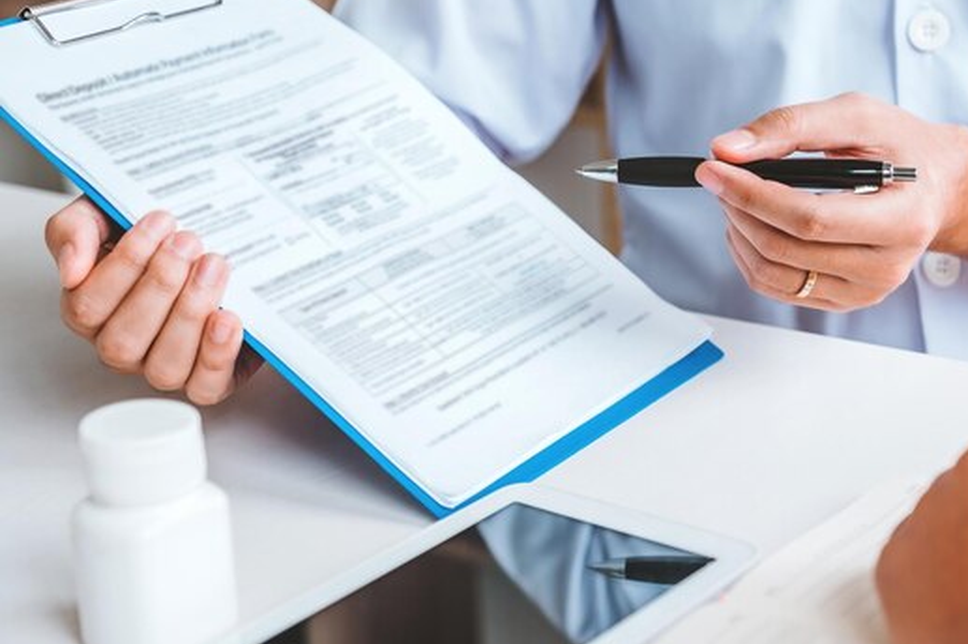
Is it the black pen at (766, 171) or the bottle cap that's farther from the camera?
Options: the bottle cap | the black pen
the black pen
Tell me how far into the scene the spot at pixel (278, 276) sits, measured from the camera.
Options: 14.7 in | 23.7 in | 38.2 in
38.2 in
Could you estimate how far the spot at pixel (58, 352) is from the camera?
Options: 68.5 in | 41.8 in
41.8 in
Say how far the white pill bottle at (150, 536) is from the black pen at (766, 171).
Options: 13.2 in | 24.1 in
13.2 in
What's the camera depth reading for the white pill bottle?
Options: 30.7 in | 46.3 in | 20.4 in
30.7 in
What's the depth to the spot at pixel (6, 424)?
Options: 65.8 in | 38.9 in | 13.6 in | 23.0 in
38.9 in
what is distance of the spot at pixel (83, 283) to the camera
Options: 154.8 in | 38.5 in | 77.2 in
38.5 in
